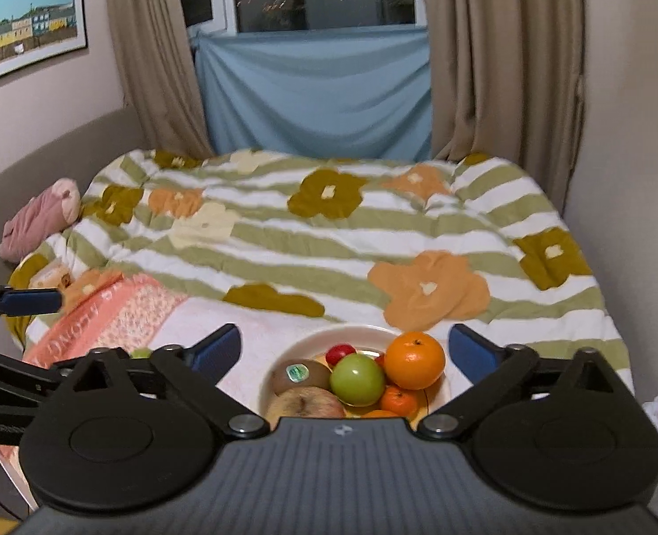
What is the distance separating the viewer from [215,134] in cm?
158.8

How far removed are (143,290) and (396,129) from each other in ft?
4.16

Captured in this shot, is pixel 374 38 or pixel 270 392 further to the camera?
pixel 374 38

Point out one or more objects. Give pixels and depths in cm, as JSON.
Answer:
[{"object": "white fruit-filled bowl", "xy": [444, 391], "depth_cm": 30.6}]

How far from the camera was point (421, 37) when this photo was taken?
1.10 m

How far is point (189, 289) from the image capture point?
0.81 meters

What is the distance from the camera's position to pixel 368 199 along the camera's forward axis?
0.93 metres

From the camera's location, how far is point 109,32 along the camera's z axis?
111.5 cm

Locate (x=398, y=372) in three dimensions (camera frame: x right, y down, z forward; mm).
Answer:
(66, 102, 303)

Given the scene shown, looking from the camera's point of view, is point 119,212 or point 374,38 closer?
point 119,212

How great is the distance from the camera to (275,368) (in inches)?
13.74

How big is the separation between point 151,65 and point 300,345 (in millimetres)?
1623

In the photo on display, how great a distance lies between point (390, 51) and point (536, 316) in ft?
3.92

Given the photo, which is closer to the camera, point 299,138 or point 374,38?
point 374,38

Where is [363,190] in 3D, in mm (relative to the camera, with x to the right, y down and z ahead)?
(102, -230, 965)

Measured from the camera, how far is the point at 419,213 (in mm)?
878

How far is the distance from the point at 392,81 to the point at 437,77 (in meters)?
0.28

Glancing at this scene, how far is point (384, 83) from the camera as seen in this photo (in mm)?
1274
